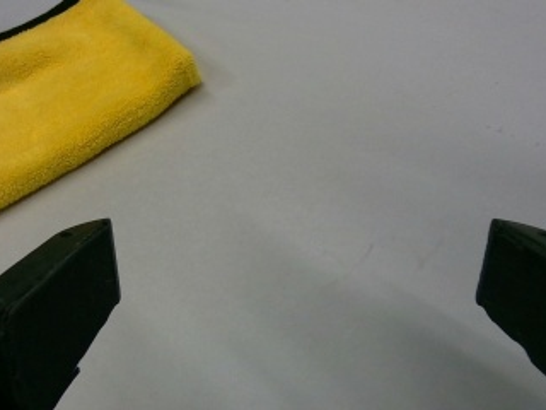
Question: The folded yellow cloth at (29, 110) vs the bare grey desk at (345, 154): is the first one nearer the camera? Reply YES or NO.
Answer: NO

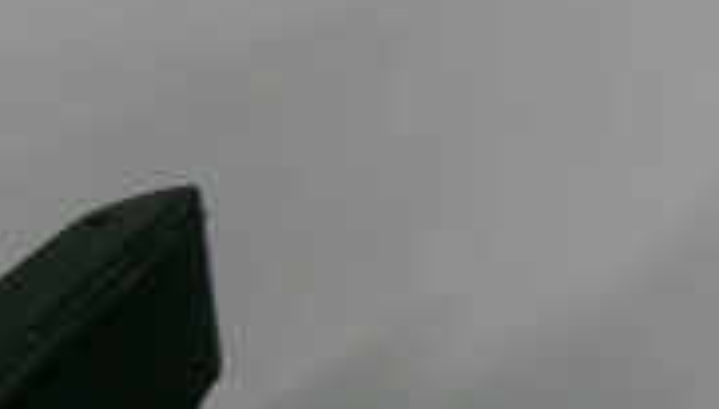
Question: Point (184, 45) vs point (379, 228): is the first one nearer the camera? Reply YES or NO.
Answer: NO

